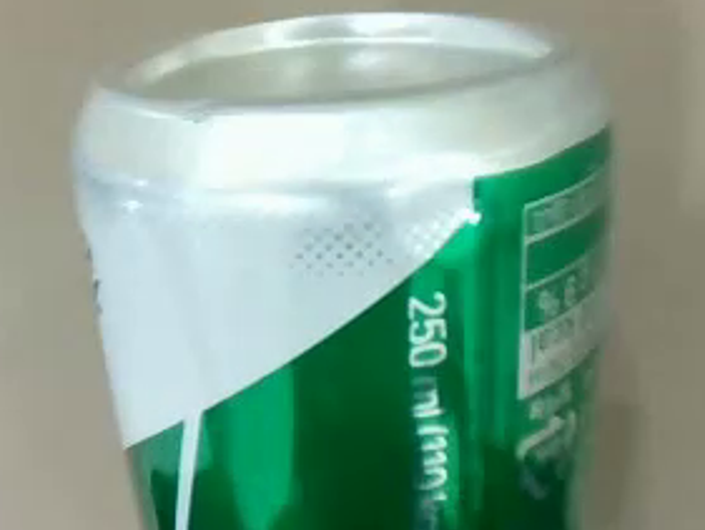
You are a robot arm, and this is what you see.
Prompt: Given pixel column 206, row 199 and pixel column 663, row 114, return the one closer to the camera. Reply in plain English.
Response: Between pixel column 206, row 199 and pixel column 663, row 114, the one that comes first in depth is pixel column 206, row 199.

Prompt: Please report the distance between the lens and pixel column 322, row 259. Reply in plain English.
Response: In this image, the depth of pixel column 322, row 259 is roughly 68 millimeters.

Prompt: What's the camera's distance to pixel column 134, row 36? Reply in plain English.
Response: The camera is separated from pixel column 134, row 36 by 174 millimeters.

